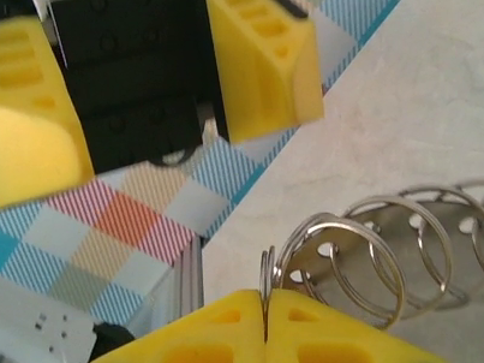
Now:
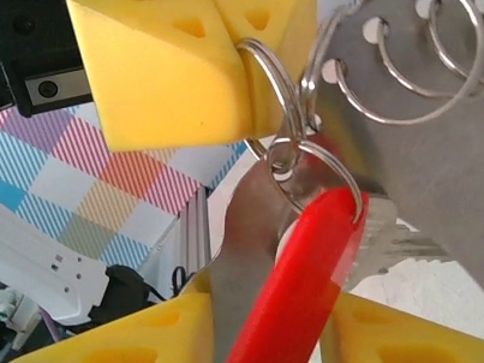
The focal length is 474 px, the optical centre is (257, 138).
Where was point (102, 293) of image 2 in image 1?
[89, 352]
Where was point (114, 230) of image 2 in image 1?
[108, 279]
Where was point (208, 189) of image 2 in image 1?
[203, 238]
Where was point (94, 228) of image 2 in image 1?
[87, 277]
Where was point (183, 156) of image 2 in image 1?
[178, 206]
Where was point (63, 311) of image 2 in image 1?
out of view
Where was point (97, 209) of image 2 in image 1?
[91, 258]
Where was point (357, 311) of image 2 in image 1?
on the gripper
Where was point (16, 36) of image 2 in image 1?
moved
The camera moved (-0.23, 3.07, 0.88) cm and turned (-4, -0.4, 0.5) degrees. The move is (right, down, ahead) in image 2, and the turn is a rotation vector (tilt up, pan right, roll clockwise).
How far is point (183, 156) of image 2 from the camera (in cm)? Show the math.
Same point in image 1: (178, 206)
Lens distortion: small
Corrected for the turn = (178, 206) rotated by (4, 0.4, -0.5) degrees = (182, 173)
Disparity in y = 173 - 156 = 17 px
Pixels from centre = 173 - 138 = 35 px
Depth = (focal length * move down - pixels from centre * move ahead) / disparity = (474 * 3.07 - 35 * 0.88) / 17 = (1455.18 - 30.8) / 17 = 1424.38 / 17 = 83.8 cm
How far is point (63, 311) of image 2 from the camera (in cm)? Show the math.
Same point in image 1: out of view, so can't triangulate
Estimated depth ~ 48.9 cm
